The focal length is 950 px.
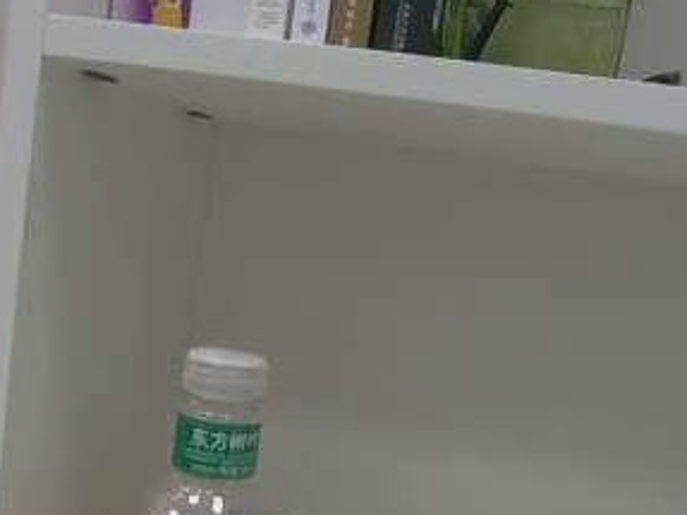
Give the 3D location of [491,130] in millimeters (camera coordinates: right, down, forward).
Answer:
(71, -60, 467)

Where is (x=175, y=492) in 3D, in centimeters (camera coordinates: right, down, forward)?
(-7.9, 11.1, 43.6)

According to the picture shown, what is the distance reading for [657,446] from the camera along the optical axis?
608mm

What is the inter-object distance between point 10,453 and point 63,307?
79 millimetres

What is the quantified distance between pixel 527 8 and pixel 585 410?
26.3 centimetres

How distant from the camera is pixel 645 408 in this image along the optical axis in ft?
2.00

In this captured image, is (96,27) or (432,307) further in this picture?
(432,307)

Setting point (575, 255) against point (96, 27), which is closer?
point (96, 27)

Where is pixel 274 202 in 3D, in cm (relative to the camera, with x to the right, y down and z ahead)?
(-4.8, -3.6, 65.5)

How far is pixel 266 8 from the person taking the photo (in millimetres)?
463

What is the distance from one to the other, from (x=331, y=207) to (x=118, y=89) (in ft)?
0.62

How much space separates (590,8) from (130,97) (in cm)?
24.4

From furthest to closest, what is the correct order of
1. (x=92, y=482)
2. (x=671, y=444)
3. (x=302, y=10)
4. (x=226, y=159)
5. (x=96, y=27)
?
(x=226, y=159), (x=671, y=444), (x=92, y=482), (x=302, y=10), (x=96, y=27)

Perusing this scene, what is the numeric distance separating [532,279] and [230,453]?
26.8 centimetres

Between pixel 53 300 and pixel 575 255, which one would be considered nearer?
pixel 53 300

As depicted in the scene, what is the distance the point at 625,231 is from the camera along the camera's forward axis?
0.61m

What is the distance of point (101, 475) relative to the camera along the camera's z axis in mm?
553

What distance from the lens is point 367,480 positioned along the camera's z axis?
64.5cm

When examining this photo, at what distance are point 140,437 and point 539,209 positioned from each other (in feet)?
0.98

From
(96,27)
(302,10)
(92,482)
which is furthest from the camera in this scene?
(92,482)

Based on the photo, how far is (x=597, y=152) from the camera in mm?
494

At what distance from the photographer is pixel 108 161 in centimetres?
50.7

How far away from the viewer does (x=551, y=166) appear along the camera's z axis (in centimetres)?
60.9
